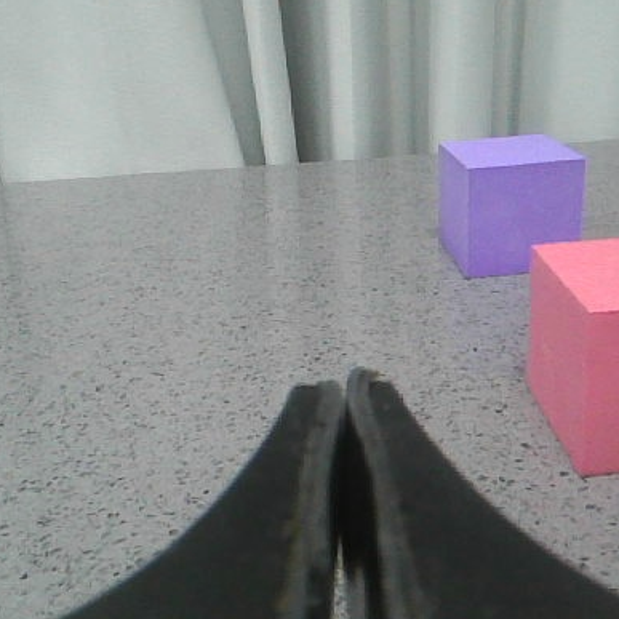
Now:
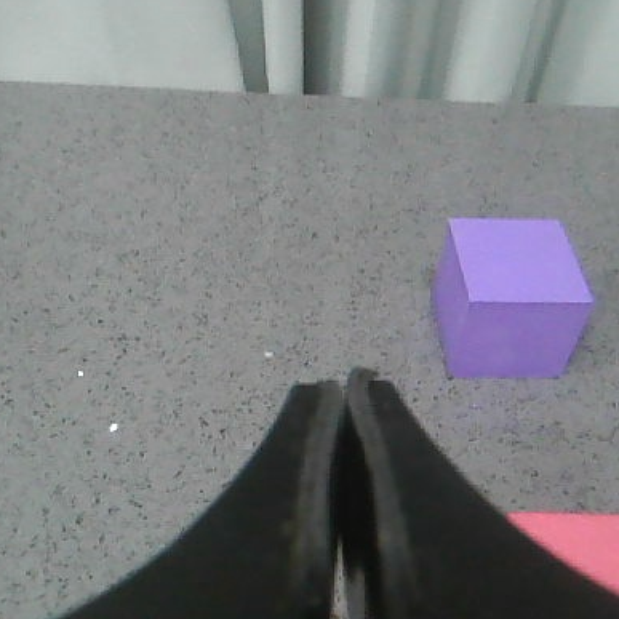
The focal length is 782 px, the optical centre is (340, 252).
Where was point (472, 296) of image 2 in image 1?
[471, 166]
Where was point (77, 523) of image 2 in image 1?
[98, 394]
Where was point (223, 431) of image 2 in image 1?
[245, 328]
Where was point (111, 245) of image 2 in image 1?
[126, 247]
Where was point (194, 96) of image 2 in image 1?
[200, 174]
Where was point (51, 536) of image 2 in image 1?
[71, 404]
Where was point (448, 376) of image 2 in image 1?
[468, 275]
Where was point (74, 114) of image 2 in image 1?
[90, 192]
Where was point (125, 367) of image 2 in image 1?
[144, 305]
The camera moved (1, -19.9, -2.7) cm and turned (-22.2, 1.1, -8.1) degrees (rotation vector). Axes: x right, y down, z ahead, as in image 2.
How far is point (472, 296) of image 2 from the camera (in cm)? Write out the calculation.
Match in image 1: (471, 166)
Lens distortion: small
With the camera's turn undone = (471, 166) rotated by (22.2, -1.1, 8.1) degrees = (506, -148)
Shift in y = -148 − 296 = -444 px
Pixels from centre = -148 − 252 = -400 px
Depth = (focal length × move down − pixels from centre × move ahead) ÷ shift = (782 × (-19.9) − (-400) × (-2.7)) ÷ (-444) = (-15561.8 − 1080) ÷ (-444) = -16641.8 ÷ (-444) = 37.5 cm
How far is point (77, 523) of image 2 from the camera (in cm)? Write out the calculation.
Match in image 1: (98, 394)
Lens distortion: small
With the camera's turn undone = (98, 394) rotated by (22.2, -1.1, 8.1) degrees = (82, 50)
Shift in y = 50 − 523 = -473 px
Pixels from centre = 50 − 252 = -202 px
Depth = (focal length × move down − pixels from centre × move ahead) ÷ shift = (782 × (-19.9) − (-202) × (-2.7)) ÷ (-473) = (-15561.8 − 545.4) ÷ (-473) = -16107.2 ÷ (-473) = 34.1 cm
